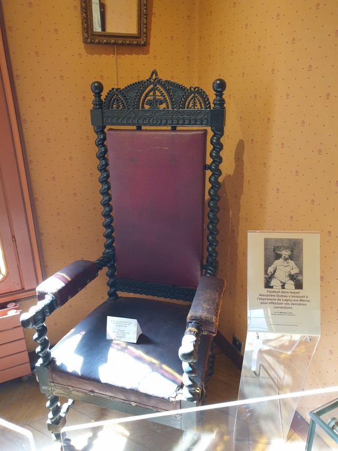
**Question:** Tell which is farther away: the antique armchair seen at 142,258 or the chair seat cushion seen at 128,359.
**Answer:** the antique armchair

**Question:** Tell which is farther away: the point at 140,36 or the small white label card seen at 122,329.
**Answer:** the point at 140,36

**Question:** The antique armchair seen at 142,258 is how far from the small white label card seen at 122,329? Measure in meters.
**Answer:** 0.329 meters

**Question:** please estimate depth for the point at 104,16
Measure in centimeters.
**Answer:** 188.1 centimeters

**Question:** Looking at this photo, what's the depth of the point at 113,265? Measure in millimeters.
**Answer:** 1927 millimeters

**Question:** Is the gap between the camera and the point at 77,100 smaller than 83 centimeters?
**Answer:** nope

